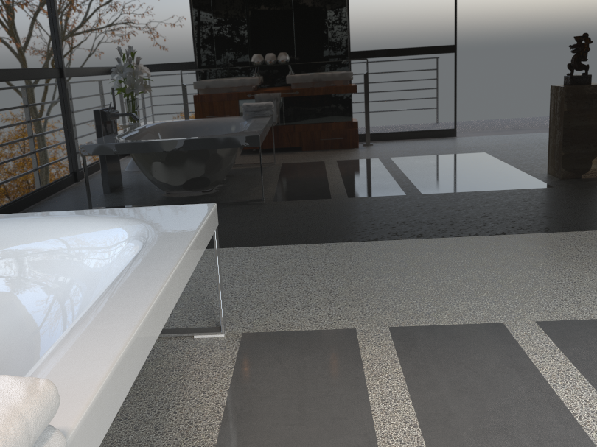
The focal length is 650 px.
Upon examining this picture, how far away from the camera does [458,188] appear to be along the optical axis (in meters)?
3.58

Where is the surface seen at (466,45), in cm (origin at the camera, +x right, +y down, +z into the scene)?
(86, -92, 340)

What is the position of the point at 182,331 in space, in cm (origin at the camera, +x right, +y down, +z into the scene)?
(-45, 41, 249)

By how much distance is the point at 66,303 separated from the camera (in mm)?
2230

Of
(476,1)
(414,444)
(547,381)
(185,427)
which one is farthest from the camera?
(476,1)

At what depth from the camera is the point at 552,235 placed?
11.8ft

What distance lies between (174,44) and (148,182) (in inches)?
29.8

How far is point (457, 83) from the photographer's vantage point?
3.45 metres

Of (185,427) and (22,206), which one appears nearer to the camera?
(185,427)

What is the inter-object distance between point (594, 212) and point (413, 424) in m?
2.29

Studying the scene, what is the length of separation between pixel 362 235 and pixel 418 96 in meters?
0.81

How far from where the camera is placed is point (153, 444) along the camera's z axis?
1776mm

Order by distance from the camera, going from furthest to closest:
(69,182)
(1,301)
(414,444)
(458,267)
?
(69,182) > (458,267) > (1,301) > (414,444)

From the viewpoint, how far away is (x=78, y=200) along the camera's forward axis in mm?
3620

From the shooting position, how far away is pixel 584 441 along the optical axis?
5.60ft

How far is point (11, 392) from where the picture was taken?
759 millimetres

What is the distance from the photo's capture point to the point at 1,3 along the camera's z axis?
133 inches

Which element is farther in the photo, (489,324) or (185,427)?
(489,324)

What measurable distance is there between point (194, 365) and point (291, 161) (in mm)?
1588

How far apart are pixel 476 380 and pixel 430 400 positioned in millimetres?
199

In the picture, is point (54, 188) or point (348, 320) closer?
point (348, 320)

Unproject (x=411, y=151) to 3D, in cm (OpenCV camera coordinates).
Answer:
(61, -39, 354)

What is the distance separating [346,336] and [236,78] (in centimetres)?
165
